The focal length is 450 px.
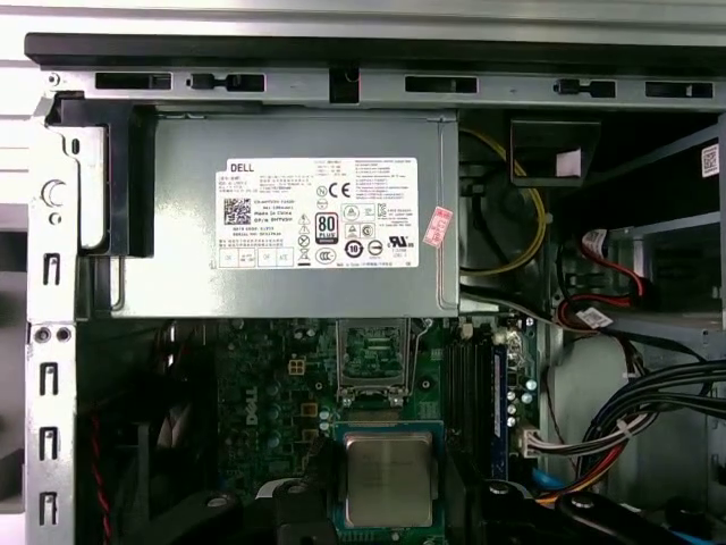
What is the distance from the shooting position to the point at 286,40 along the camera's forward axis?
0.515 ft

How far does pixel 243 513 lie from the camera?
0.102m

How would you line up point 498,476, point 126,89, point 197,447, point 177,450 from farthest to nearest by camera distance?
point 498,476
point 197,447
point 177,450
point 126,89

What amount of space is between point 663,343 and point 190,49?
0.273 m

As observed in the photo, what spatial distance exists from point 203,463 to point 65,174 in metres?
0.173

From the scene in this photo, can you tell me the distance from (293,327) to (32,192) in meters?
0.184

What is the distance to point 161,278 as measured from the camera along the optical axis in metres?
0.170

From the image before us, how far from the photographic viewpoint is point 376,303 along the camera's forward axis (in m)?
0.174

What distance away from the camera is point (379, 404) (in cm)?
31.5

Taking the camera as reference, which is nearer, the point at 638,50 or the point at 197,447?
the point at 638,50

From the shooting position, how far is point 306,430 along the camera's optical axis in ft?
1.003

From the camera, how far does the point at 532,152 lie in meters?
0.182

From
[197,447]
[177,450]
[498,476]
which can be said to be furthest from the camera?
[498,476]

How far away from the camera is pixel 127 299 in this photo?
6.66 inches

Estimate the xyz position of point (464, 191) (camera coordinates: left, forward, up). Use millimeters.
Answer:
(-74, 330, 64)

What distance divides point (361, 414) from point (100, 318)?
19.1cm

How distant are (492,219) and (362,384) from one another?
15.3cm

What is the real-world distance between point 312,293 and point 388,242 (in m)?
0.035

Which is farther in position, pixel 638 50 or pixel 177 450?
pixel 177 450

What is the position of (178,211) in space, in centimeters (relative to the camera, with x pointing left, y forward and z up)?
(7.0, 17.0, 2.5)

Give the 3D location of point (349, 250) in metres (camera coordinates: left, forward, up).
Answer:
(0.005, 0.174, 0.011)

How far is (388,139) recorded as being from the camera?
0.174 meters

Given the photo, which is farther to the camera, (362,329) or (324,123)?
(362,329)
